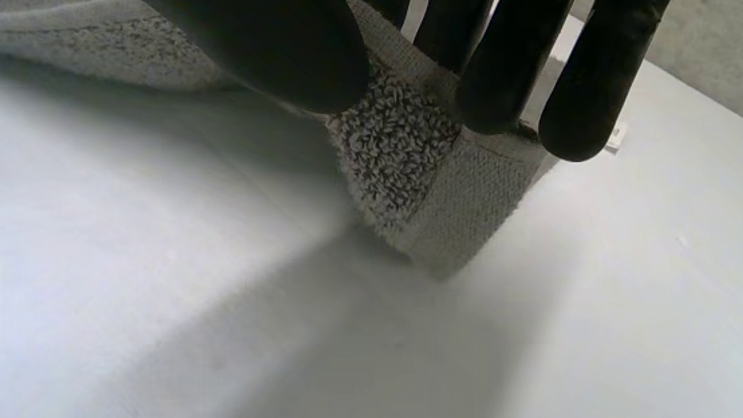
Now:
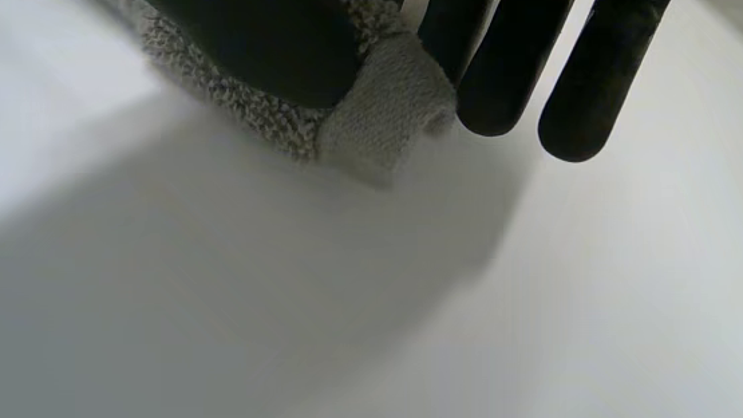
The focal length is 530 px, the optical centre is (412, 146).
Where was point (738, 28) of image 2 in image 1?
out of view
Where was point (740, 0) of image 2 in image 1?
out of view
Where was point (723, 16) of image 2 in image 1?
out of view
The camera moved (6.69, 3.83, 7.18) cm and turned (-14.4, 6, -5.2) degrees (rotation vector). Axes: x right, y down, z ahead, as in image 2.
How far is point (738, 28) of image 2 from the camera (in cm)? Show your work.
In image 1: out of view, so can't triangulate
Estimated depth ~ 52.7 cm
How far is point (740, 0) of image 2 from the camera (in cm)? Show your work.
In image 1: out of view, so can't triangulate
Estimated depth ~ 51.6 cm
